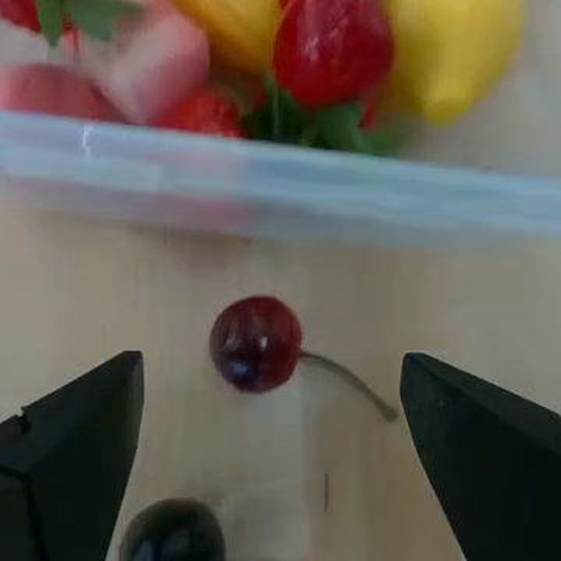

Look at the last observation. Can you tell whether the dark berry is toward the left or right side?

Left.

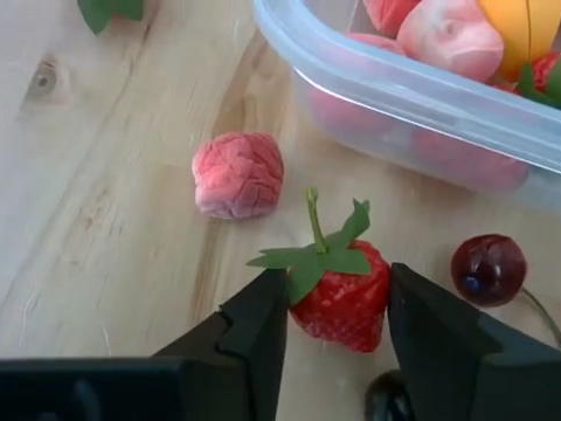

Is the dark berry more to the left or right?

Right.

